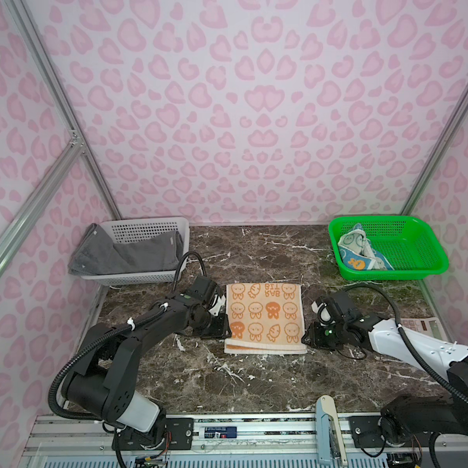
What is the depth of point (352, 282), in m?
1.045
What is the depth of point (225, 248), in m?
1.155
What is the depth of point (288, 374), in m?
0.847
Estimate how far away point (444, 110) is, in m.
0.918
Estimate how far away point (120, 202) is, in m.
1.179
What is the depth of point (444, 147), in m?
0.966
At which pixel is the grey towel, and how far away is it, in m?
(94, 254), 0.977 m
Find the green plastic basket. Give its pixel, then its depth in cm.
(414, 251), 112.3 cm
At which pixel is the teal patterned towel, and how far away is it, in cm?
(357, 252), 106.2 cm
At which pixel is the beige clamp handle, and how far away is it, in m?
(325, 407), 0.756 m
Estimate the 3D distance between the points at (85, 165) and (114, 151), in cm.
10.7
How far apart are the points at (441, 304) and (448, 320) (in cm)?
6.5
